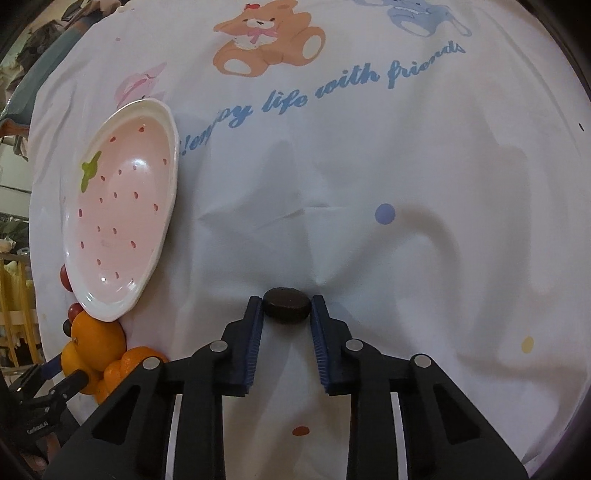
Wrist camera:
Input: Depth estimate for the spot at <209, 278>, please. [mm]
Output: 125
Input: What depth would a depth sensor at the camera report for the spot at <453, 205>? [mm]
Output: 93
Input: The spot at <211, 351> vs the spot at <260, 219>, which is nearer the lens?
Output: spot at <211, 351>
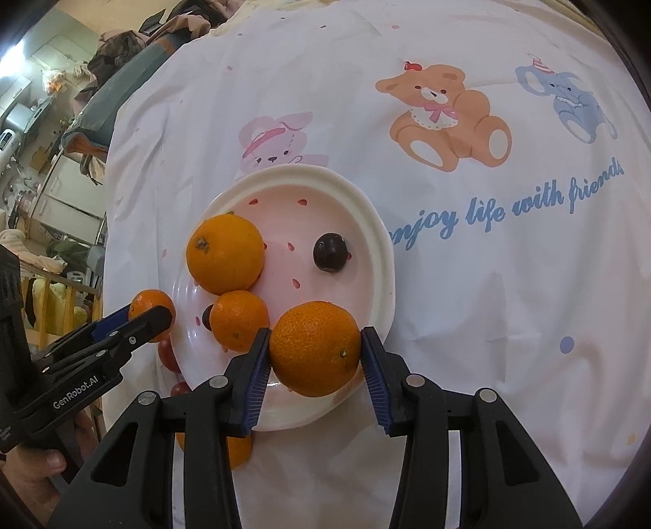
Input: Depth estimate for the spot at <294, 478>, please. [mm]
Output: 137
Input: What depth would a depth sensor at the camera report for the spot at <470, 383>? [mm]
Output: 116
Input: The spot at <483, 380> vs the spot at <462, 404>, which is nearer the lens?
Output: spot at <462, 404>
